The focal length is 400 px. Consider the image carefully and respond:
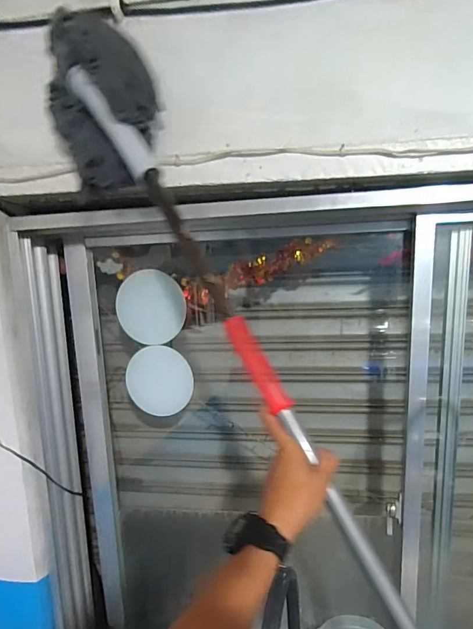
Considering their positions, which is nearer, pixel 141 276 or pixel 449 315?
pixel 449 315

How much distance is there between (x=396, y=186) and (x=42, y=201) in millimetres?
613

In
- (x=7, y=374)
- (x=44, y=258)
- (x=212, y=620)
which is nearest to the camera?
(x=212, y=620)

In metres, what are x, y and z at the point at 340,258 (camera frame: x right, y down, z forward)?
(0.210, -0.096, 0.811)

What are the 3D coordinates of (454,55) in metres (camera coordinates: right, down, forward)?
(0.312, -0.351, 0.626)

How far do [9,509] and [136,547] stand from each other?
0.268m

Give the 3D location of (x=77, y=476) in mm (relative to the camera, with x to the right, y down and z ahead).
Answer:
(-354, 374, 873)

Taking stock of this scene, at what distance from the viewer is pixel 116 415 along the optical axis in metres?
1.095

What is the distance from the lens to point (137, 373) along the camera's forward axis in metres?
0.830

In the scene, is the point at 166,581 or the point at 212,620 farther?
the point at 166,581

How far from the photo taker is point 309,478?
1.379 ft

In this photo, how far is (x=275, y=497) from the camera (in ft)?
1.342

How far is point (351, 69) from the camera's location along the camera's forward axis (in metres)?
0.670

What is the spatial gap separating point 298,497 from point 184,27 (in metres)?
0.698

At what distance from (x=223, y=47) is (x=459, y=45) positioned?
338mm

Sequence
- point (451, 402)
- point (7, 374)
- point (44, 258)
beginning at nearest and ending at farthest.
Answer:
1. point (451, 402)
2. point (7, 374)
3. point (44, 258)

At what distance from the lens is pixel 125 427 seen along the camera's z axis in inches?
42.74

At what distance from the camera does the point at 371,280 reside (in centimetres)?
90.7

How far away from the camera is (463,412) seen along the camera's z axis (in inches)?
34.74

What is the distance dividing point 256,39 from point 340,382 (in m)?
0.654

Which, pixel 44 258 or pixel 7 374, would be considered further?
pixel 44 258

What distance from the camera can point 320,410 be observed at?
935 mm

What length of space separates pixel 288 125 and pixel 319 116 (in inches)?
1.86
